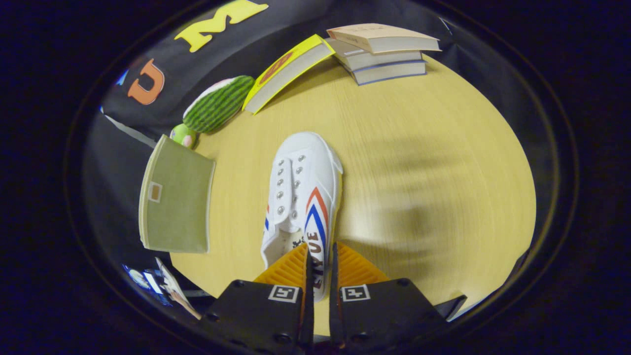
Estimate depth: the wooden table at (419, 148). -> Roughly 173 millimetres
Compute the depth of the point at (312, 115) in camera coordinates. -> Roughly 268 millimetres
Between the point at (418, 115) and the point at (250, 250), which is further from where the shot was taken? -> The point at (250, 250)
